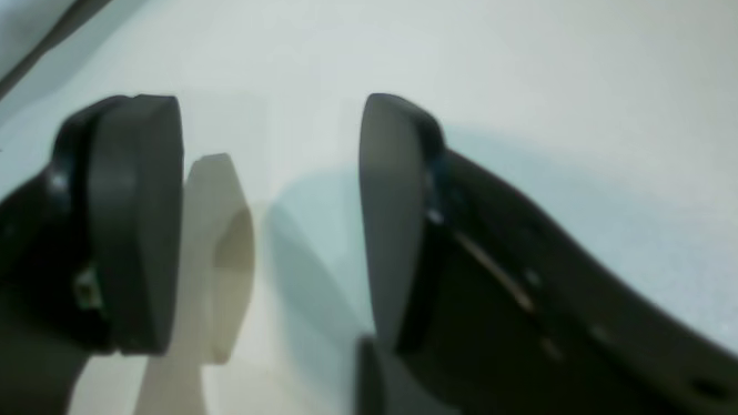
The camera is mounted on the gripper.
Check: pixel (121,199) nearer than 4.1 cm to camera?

no

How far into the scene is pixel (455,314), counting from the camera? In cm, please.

8.1

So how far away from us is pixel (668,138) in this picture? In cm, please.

11.4

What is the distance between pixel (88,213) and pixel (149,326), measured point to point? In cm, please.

2.1

